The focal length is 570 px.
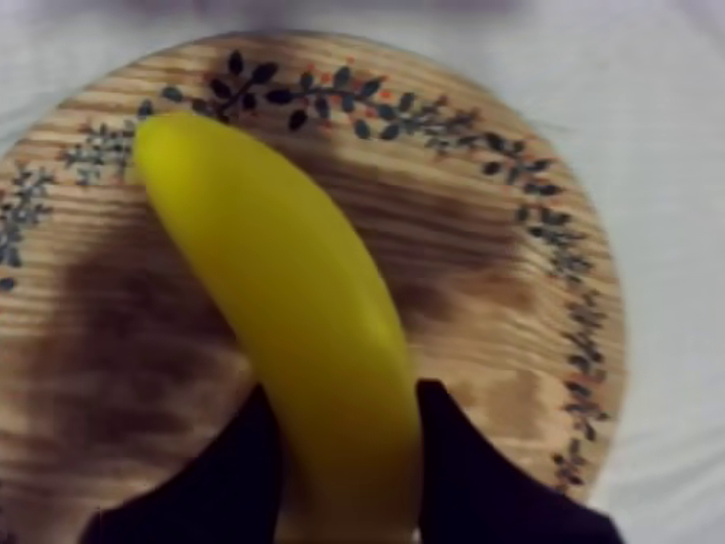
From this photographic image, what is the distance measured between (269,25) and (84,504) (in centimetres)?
20.0

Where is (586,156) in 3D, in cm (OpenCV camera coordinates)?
(9.4, -4.8, 21.9)

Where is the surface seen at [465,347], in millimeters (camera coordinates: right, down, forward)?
(41, 31, 224)

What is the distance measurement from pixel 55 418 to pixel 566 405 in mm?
216

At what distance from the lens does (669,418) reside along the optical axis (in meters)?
0.271

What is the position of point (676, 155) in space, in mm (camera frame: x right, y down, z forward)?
(147, -55, 231)

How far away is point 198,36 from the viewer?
0.565 feet

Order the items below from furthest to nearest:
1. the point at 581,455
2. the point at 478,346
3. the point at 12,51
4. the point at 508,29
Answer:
the point at 581,455
the point at 478,346
the point at 508,29
the point at 12,51

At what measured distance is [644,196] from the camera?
231mm

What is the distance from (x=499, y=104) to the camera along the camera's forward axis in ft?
0.639

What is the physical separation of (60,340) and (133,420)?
42 millimetres

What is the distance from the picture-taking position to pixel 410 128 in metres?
0.191

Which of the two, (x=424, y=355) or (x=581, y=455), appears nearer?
(x=424, y=355)

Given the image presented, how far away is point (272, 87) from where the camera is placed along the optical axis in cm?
17.6

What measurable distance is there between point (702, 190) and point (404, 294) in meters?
0.162

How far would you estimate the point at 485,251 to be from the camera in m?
0.212

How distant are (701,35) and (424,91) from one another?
0.154m

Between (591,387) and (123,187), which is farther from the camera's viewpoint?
(591,387)

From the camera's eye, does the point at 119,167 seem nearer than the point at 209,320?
Yes

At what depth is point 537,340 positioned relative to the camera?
22.7cm

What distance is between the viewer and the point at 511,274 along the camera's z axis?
0.712 ft

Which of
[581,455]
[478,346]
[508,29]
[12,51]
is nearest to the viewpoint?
[12,51]

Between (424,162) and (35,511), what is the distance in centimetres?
21.1
